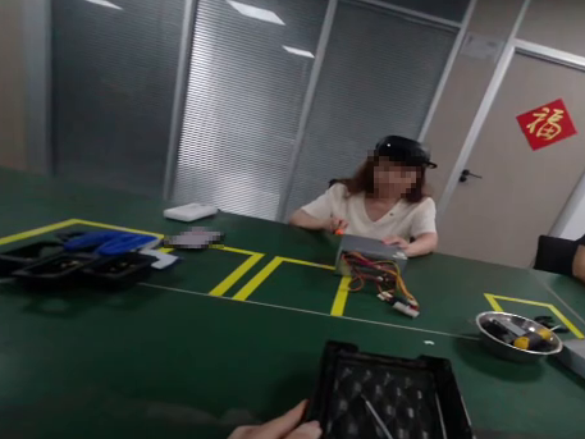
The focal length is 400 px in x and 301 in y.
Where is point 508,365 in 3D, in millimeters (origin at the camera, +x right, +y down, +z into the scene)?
(360, 331, 578)

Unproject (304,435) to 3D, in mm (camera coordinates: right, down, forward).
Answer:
(9, 253, 337)

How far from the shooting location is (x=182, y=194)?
4.212m

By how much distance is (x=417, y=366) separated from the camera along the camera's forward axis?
1.662 feet

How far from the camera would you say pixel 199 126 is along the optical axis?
4.267 meters

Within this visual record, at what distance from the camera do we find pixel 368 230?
4.766ft

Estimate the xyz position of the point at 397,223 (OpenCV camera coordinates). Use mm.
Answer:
(376, 19, 1390)

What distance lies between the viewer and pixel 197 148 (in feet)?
14.506

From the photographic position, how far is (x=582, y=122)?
2695 mm

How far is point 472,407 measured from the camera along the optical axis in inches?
18.42

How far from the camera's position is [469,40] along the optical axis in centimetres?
268.4

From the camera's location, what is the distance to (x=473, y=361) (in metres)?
0.586
